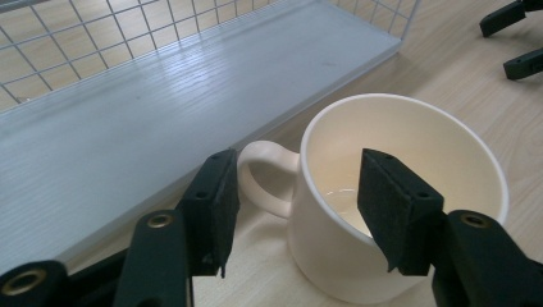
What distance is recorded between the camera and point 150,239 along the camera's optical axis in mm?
62

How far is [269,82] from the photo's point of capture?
0.849ft

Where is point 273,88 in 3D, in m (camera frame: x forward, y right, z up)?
(0.253, 0.002, 0.059)

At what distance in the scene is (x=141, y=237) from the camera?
6.2cm

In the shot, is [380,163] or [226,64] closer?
[380,163]

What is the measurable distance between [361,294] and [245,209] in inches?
3.64

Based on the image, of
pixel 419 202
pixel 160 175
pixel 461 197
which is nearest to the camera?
pixel 419 202

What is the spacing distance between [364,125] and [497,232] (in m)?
0.103

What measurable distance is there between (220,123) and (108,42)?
0.654ft

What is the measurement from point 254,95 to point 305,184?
0.156 meters

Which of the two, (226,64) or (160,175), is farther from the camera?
(226,64)

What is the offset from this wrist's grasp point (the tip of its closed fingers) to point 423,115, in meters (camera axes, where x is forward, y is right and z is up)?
(0.019, 0.063, 0.026)

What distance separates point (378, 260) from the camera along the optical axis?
0.300 feet

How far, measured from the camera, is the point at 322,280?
0.152 metres

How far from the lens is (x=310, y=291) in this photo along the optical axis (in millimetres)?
168

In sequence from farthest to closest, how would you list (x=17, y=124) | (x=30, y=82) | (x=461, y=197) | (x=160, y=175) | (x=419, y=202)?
(x=30, y=82)
(x=17, y=124)
(x=160, y=175)
(x=461, y=197)
(x=419, y=202)

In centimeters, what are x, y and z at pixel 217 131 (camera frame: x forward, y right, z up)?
(22.3, -4.4, 1.8)

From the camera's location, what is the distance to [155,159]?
0.206m

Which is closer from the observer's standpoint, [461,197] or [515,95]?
[461,197]

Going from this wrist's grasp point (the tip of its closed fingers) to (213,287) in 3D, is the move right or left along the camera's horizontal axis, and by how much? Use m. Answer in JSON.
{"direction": "left", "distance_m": 0.045}

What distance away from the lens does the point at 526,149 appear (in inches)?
9.29

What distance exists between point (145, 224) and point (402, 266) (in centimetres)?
6.7

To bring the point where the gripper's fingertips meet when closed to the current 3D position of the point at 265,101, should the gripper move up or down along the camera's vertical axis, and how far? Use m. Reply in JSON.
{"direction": "up", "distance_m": 0.053}

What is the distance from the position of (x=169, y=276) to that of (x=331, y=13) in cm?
35.7

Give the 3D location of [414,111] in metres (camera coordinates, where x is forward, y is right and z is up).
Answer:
(0.135, 0.070, 0.020)

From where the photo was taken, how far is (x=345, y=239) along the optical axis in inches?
4.00

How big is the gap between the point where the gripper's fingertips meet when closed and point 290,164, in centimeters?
1.7
